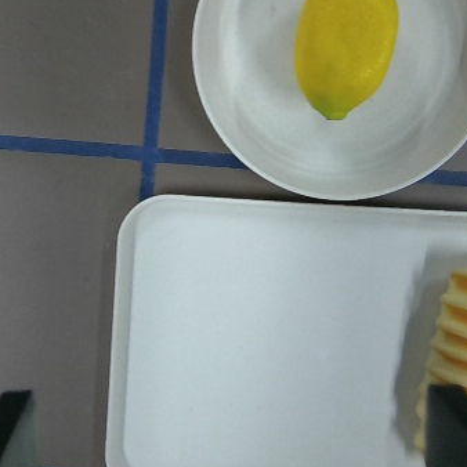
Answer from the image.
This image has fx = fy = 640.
How far away along the pointing direction is the lemon from the gripper fingertips in inches?

9.1

How far across, left or right, is the lemon from the jaws in inches?

right: 3.4

